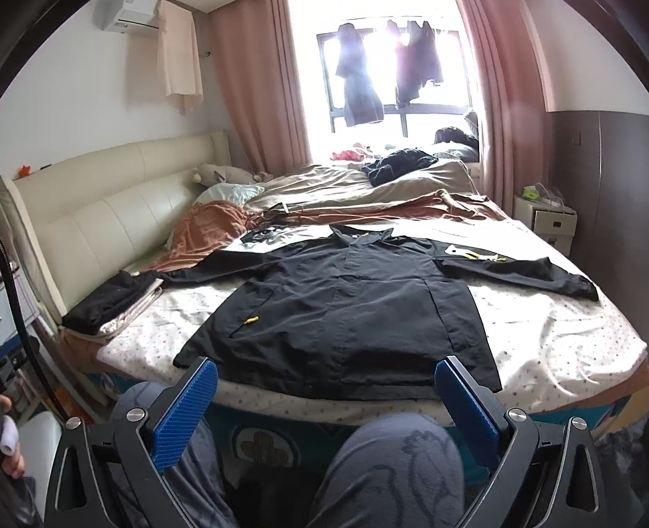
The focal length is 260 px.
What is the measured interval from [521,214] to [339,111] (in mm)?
2027

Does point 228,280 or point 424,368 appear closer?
point 424,368

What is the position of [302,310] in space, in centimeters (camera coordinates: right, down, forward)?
(-4.6, 9.5, 52.7)

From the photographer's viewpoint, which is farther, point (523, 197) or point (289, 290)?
point (523, 197)

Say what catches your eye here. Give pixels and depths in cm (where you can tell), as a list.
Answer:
- bed (555, 339)
- jacket (342, 314): 48.4 cm

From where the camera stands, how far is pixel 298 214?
4.018 feet

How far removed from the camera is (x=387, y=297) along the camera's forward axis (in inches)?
20.20

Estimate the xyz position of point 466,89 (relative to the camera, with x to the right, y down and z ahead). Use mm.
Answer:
(1458, -1856, 1973)

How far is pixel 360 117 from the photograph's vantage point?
1.929 metres

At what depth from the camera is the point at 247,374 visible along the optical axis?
37.6cm

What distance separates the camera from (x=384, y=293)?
54.2 centimetres

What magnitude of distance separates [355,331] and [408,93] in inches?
83.28

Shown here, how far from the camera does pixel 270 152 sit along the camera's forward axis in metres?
1.840

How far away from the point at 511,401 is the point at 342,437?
260mm

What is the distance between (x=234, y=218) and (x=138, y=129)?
0.950 metres

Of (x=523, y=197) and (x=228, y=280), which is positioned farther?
(x=523, y=197)

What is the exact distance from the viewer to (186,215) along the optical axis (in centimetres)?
124.8

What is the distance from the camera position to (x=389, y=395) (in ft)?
1.020
